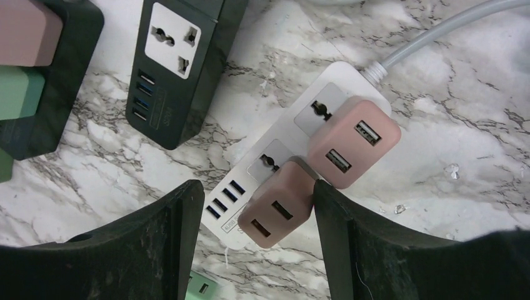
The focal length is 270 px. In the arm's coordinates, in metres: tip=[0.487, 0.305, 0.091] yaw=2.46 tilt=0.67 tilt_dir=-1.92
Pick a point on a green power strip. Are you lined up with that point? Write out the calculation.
Green power strip: at (201, 285)
Going straight down, the gripper lands at: (272, 166)
Error right in the image ≈ -0.079 m
Error up in the image ≈ -0.136 m
Image right, in the arm's axes = (cos(yaw), sin(yaw)) = (cos(2.46), sin(2.46)) = (-0.777, 0.630)
Image up, in the arm's axes = (-sin(yaw), cos(yaw)) = (-0.630, -0.777)
Move = error right × image right + error up × image up = -0.079 × (-0.777, 0.630) + (-0.136) × (-0.630, -0.777) = (0.147, 0.056) m
Target = tip + move = (0.487, 0.305) + (0.147, 0.056) = (0.634, 0.361) m
Distance to move = √(0.147² + 0.056²) = 0.157 m
Lined up (within 0.02 m)? 0.157 ≥ 0.02, so no
